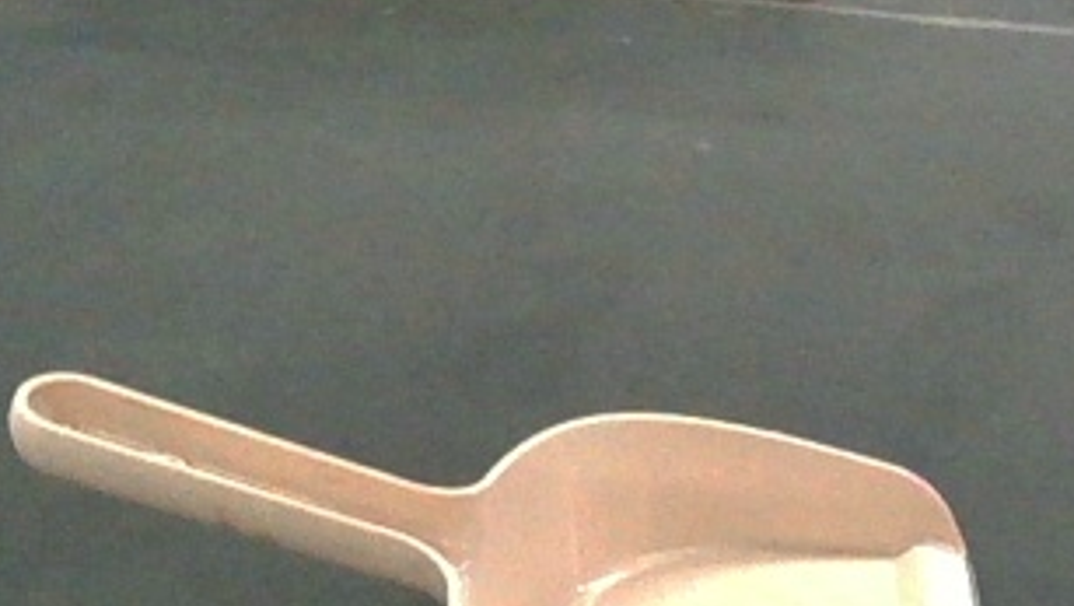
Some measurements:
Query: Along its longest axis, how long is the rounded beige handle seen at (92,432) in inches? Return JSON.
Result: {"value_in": 5.0}
